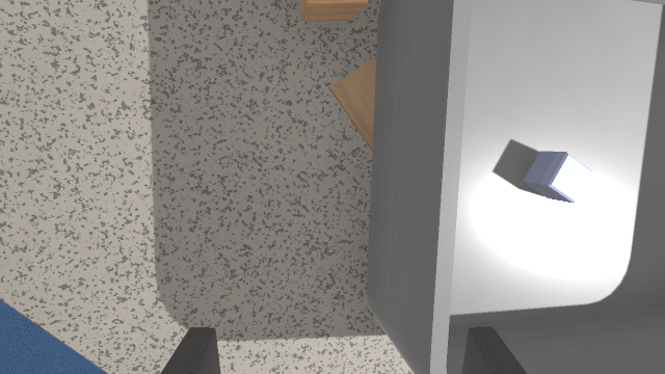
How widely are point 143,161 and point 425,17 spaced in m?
0.160

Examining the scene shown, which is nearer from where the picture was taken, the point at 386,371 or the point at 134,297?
the point at 134,297

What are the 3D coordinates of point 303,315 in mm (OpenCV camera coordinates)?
(-18, 81, 231)

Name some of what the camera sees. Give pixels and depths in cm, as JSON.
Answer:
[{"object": "bin", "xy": [509, 233], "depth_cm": 25.0}, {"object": "block", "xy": [557, 176], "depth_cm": 22.4}]

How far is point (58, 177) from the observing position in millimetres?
192

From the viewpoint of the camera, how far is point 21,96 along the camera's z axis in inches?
7.25

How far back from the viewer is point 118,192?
19.9 centimetres

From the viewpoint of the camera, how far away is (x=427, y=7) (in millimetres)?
155

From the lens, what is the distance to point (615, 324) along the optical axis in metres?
0.256

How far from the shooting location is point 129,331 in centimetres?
20.9

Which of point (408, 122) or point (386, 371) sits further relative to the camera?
point (386, 371)

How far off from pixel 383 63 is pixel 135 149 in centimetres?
14.4

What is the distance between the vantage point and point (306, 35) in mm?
210

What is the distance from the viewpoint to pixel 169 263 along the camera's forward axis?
8.25 inches

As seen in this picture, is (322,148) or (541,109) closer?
(322,148)

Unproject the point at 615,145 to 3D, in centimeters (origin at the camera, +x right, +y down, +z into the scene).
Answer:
(20.0, -2.9, 26.0)

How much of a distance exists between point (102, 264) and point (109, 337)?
0.140 ft

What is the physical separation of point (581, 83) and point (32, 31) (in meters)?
0.323
